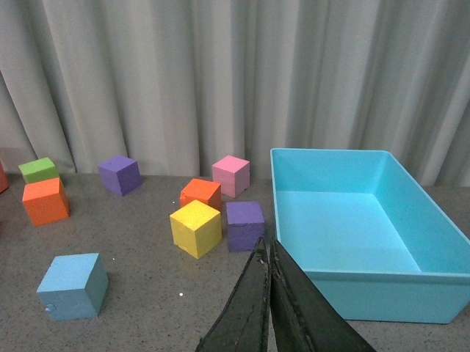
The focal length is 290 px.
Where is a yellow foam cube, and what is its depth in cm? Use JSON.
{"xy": [196, 224], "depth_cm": 44.7}
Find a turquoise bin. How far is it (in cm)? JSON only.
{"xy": [361, 227], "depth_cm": 53.3}
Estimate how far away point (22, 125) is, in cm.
66.5
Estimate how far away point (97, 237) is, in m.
0.519
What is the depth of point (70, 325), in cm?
37.3
